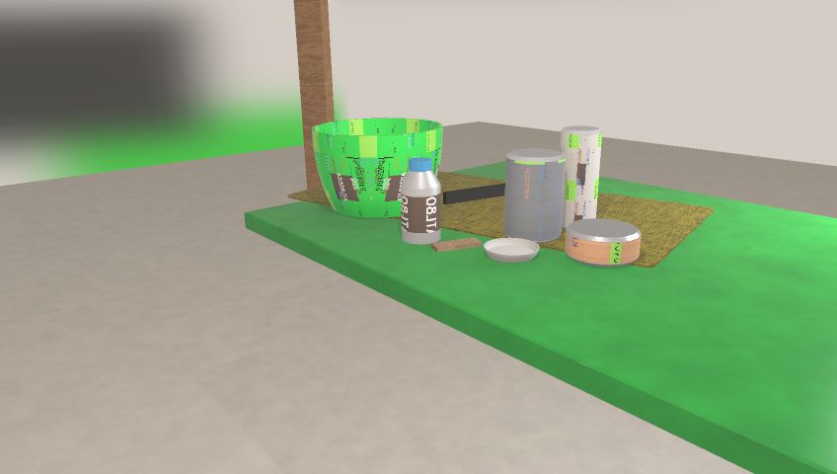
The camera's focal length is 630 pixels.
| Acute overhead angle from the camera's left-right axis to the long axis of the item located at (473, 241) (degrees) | 20 |
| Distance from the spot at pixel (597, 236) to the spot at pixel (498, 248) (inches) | 5.0 |
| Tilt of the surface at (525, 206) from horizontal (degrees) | 90 |
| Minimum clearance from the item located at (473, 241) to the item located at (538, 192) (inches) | 1.5 |
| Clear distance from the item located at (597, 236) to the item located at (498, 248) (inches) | 1.2 |
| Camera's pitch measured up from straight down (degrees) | 72 |
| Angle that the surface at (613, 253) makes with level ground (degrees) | 90 |
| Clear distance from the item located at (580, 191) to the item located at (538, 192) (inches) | 0.6 |
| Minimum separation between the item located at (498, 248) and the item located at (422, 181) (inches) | 2.8 |
